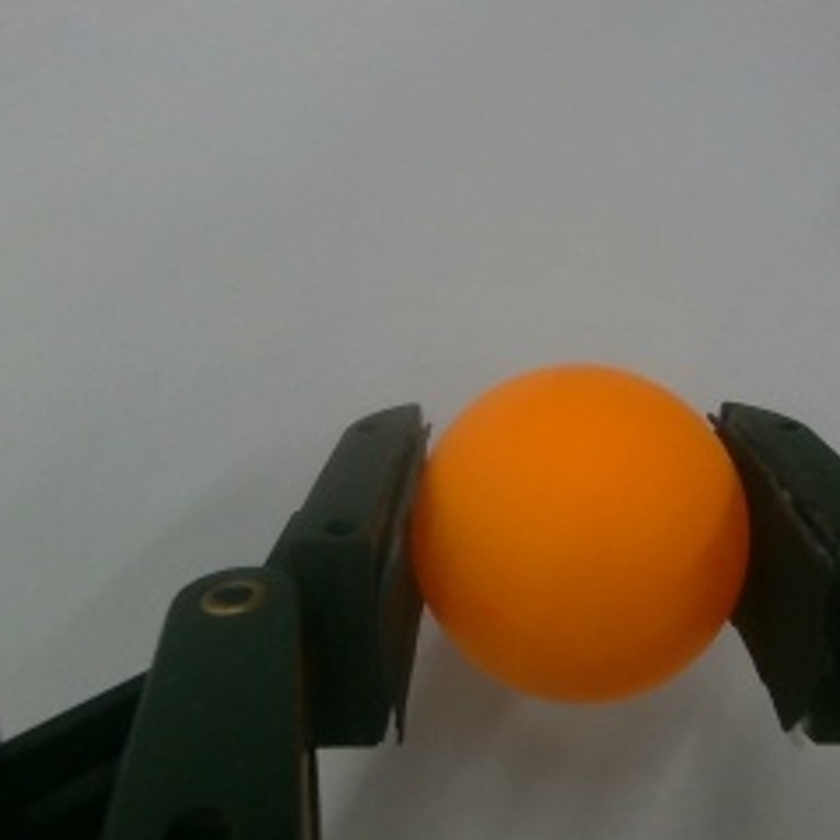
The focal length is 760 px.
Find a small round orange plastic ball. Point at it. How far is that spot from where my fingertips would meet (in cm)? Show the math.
Where the fingertips would meet: at (562, 470), depth ≈ 11.4 cm
Small round orange plastic ball: at (582, 516), depth ≈ 6.6 cm
Ahead = object depth - fingertip depth = 6.6 - 11.4 = -4.8 cm
Right of the fingertips ≈ -0.2 cm
Down from the fingertips ≈ 0.1 cm
Distance = sqrt(ahead^2 + right^2 + down^2) = sqrt((-4.8)^2 + (-0.2)^2 + 0.1^2) = 4.8 cm
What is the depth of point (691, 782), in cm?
11.6
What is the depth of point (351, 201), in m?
0.170
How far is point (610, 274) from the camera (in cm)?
16.7
